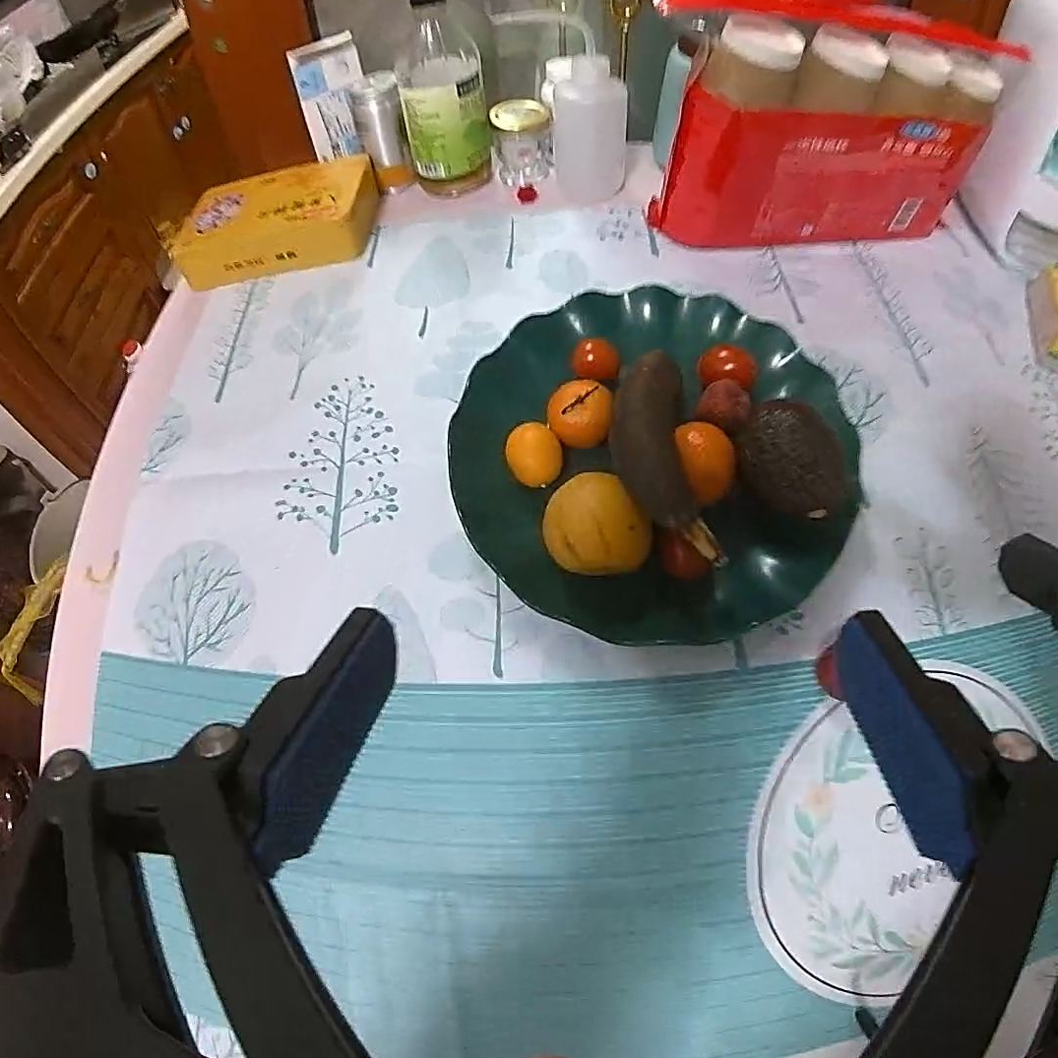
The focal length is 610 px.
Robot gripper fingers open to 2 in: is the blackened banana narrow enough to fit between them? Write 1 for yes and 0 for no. 1
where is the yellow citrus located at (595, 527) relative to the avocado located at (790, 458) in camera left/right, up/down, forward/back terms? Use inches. 3.9 in left / 1.3 in down / 0.6 in back
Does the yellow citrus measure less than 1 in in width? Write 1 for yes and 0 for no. 0
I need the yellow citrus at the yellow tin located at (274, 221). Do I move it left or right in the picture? left
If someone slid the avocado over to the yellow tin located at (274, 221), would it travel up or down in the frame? up
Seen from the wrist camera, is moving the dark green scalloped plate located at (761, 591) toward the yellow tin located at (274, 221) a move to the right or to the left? left
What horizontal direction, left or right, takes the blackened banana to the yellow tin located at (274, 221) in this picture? left
